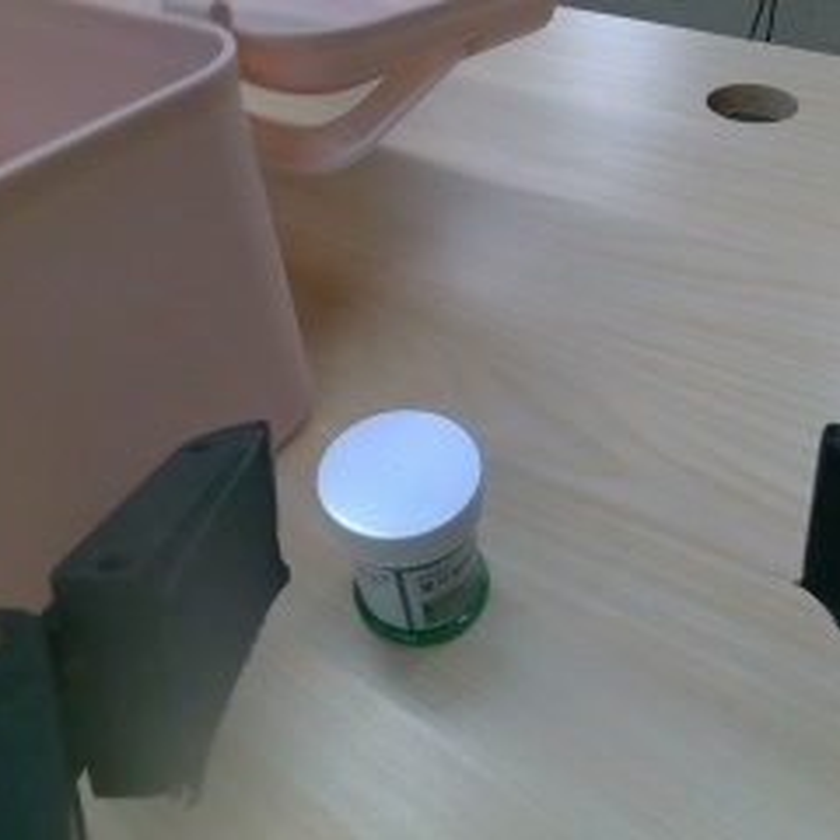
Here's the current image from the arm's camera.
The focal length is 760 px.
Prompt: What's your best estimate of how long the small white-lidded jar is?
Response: About 6.3 cm

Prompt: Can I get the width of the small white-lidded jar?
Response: About 3.3 cm

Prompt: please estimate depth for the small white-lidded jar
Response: About 18.6 cm

